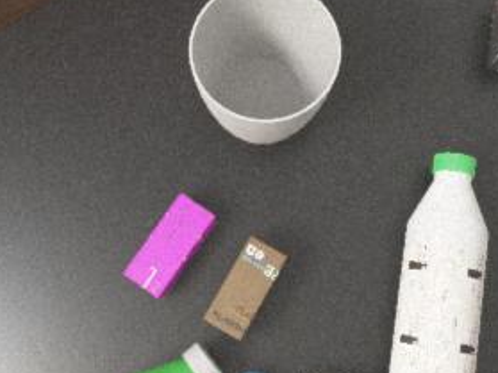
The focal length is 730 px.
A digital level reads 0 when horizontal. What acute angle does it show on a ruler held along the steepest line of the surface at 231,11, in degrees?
86
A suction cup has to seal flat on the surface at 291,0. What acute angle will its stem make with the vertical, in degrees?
88
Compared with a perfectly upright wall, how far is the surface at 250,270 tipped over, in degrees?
90
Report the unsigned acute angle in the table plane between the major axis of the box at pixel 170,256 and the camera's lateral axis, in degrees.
56
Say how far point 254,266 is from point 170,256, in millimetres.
63
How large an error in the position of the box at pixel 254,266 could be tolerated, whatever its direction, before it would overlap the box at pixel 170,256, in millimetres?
31
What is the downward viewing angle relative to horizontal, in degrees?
80
